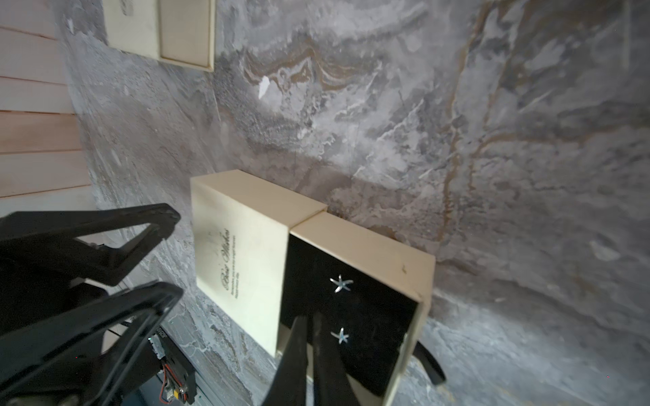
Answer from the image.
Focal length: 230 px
Depth to the spot at [241, 185], please. -> Approximately 13.7 cm
Depth to the spot at [513, 136], please. -> Approximately 7.8 cm
Depth to the spot at [74, 61], please. -> Approximately 33.7 cm
Depth to the spot at [307, 184], please. -> Approximately 13.4 cm
Depth to the spot at [181, 93], please. -> Approximately 19.0 cm
Depth to the spot at [501, 298], please. -> Approximately 9.0 cm
